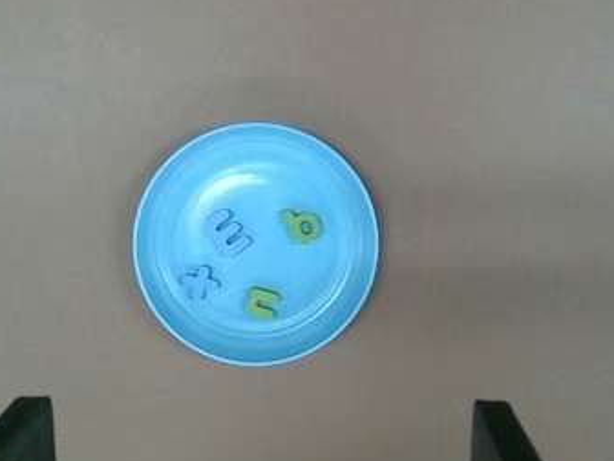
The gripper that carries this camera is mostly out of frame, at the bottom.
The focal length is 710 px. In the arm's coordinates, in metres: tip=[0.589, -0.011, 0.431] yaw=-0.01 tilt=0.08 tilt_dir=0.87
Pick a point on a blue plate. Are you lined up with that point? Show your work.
Blue plate: at (254, 220)
Where the gripper would land: (269, 234)
Gap right in the image: about -0.011 m
Gap up in the image: about 0.013 m
Image right, in the arm's axes = (cos(yaw), sin(yaw)) = (cos(-0.01), sin(-0.01)) = (1.000, -0.010)
Image up, in the arm's axes = (-sin(yaw), cos(yaw)) = (0.010, 1.000)
Move = gap right * image right + gap up * image up = -0.011 * (1.000, -0.010) + 0.013 * (0.010, 1.000) = (-0.011, 0.013) m
Goal = tip + move = (0.589, -0.011) + (-0.011, 0.013) = (0.578, 0.002) m
Length of the move = sqrt((-0.011)^2 + 0.013^2) = 0.017 m
Lined up (within 0.02 m)? 0.017 < 0.02, so yes
